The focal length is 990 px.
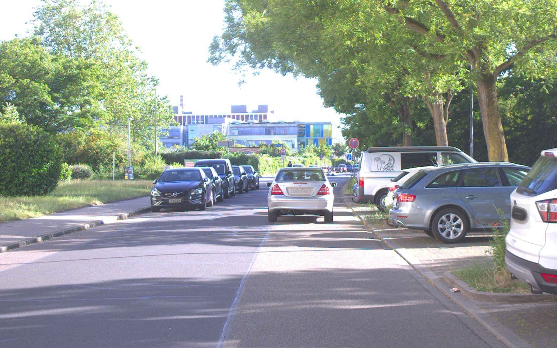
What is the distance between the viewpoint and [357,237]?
20.2 metres

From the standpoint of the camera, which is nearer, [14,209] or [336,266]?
[336,266]

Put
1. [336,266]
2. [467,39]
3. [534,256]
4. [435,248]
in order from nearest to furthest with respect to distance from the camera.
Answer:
[534,256] → [336,266] → [435,248] → [467,39]

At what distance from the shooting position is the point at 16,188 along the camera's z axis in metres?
35.1

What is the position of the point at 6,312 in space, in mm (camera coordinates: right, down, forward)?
(-2686, 1403, 9886)

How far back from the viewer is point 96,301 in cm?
1055

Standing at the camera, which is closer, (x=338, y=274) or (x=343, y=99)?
(x=338, y=274)

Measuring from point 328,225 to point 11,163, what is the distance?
15.2 meters

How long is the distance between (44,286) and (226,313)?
3305mm

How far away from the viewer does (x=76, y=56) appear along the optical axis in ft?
240

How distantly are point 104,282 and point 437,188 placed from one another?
8129 millimetres

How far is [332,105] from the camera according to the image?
47.7 metres

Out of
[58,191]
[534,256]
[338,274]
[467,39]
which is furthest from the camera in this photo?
[58,191]

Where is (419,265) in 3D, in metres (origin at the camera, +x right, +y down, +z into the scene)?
(2.14, 1.41, 14.92)

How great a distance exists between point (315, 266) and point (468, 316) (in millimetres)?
4636

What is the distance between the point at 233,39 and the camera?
113ft

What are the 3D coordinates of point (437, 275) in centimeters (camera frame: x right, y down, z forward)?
(219, 142, 1350)

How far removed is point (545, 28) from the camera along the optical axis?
27.0m

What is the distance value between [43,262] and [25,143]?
20998 mm

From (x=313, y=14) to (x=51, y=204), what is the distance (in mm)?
9690

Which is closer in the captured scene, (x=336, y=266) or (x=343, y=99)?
(x=336, y=266)

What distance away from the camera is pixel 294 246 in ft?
59.1

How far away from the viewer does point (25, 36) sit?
3031 inches
